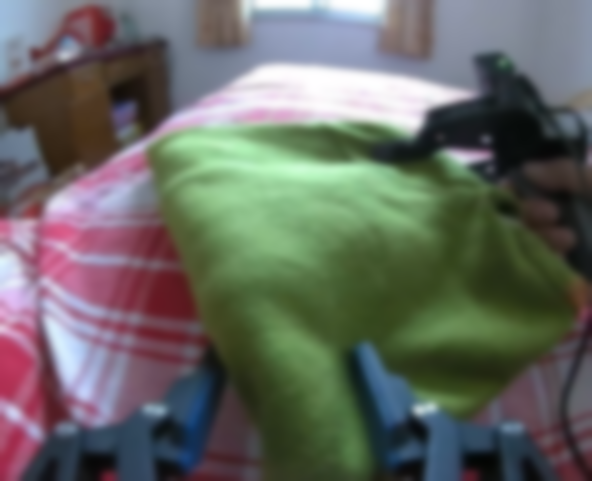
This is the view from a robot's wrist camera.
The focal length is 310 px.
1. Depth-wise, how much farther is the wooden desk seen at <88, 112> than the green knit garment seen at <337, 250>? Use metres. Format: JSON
{"answer_m": 1.018}
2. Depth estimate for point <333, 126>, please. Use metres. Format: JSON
{"answer_m": 0.231}
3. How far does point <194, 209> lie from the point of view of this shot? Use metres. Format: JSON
{"answer_m": 0.132}
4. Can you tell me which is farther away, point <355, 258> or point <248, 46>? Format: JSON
{"answer": "point <248, 46>"}
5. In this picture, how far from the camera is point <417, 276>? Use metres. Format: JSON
{"answer_m": 0.124}
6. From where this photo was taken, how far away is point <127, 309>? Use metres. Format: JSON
{"answer_m": 0.147}
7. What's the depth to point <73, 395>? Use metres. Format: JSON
{"answer_m": 0.096}
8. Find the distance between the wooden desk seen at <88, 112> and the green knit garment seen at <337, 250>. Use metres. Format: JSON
{"answer_m": 1.546}
